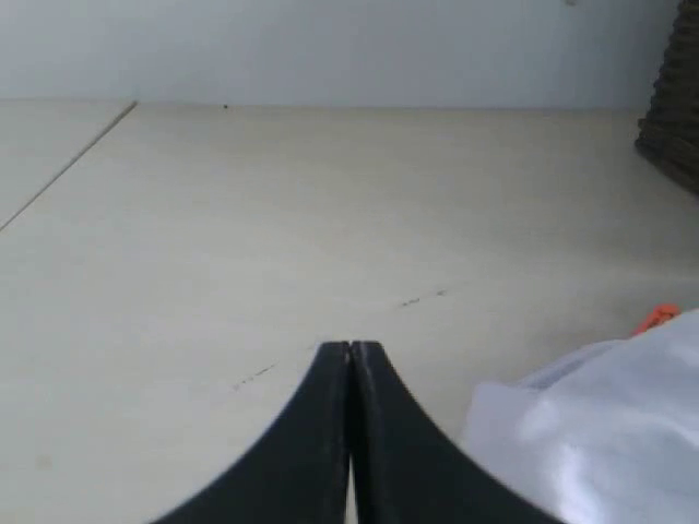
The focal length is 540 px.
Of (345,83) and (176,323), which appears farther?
(345,83)

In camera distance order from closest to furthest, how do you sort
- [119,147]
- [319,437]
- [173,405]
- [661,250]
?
[319,437]
[173,405]
[661,250]
[119,147]

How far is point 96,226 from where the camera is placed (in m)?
0.459

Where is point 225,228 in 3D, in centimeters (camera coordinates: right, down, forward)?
(-10.3, -0.8, 45.5)

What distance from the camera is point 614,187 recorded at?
19.36 inches

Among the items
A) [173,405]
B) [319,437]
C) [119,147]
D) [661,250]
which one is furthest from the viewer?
[119,147]

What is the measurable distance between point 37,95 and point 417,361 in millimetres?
606

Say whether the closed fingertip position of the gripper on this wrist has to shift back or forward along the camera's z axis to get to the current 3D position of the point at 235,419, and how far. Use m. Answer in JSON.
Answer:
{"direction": "forward", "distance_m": 0.183}

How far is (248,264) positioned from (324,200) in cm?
10.7

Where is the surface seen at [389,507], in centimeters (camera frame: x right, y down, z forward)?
(0.5, 3.0, 6.1)

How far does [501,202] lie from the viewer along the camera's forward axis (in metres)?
0.477

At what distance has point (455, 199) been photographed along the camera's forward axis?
0.484 meters

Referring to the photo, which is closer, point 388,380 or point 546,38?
point 388,380

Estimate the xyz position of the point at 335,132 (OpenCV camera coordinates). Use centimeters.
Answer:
(-1.3, -11.7, 59.9)

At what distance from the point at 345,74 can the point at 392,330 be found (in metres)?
0.372

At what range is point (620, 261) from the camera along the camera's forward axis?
0.406 meters

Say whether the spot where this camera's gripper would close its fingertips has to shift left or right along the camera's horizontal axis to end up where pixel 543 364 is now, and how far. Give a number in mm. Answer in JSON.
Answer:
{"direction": "right", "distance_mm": 117}

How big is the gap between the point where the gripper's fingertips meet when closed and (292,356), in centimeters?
22.7

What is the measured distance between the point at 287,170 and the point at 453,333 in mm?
258

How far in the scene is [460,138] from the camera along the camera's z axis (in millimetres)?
582

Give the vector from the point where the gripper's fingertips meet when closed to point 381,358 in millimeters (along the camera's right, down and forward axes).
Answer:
(5, -8, -13)

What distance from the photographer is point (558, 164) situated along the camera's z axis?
528 mm

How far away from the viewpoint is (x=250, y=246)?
43.4 cm

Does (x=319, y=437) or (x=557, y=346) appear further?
(x=557, y=346)

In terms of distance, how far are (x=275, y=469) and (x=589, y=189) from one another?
1.586 ft

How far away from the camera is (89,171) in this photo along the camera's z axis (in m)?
0.537

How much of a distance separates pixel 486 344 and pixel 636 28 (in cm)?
42.8
